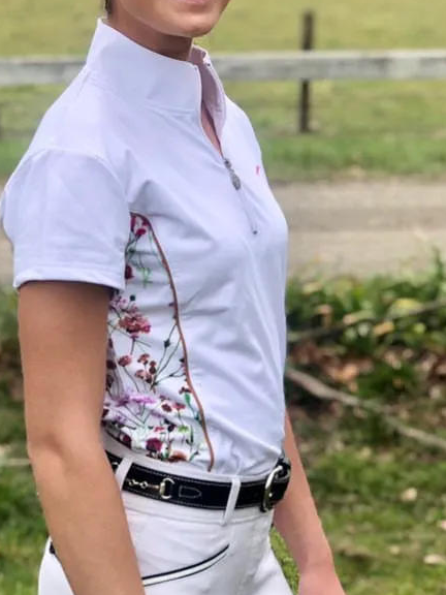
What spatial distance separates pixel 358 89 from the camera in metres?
8.98

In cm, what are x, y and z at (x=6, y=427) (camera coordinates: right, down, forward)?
(-82, 49, 494)

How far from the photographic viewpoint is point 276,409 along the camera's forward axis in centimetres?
167

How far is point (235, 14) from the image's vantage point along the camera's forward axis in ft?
41.6

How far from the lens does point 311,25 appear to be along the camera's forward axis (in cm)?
910

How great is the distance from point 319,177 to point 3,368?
3338 mm

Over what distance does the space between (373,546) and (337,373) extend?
1270mm

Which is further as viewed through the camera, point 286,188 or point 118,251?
point 286,188

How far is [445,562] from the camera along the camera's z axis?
13.1 ft

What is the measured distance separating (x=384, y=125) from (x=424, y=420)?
484cm

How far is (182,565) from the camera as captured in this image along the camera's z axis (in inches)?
62.5

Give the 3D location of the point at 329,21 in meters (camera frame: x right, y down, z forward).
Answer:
(1.17, -3.01, 13.83)

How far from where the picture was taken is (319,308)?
5.55 m

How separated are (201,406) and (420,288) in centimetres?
420

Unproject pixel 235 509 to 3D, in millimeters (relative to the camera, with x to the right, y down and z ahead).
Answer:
(16, 264, 1627)

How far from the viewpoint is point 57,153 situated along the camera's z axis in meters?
1.46

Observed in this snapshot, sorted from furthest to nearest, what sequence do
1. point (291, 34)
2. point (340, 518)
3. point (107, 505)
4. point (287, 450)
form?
1. point (291, 34)
2. point (340, 518)
3. point (287, 450)
4. point (107, 505)

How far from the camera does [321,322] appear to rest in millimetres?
5574

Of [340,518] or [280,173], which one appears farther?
[280,173]

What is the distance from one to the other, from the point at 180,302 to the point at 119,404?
15 cm

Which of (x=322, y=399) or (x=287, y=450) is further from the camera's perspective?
(x=322, y=399)

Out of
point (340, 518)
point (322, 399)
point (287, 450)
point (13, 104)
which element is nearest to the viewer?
point (287, 450)

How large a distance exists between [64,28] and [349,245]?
5395mm
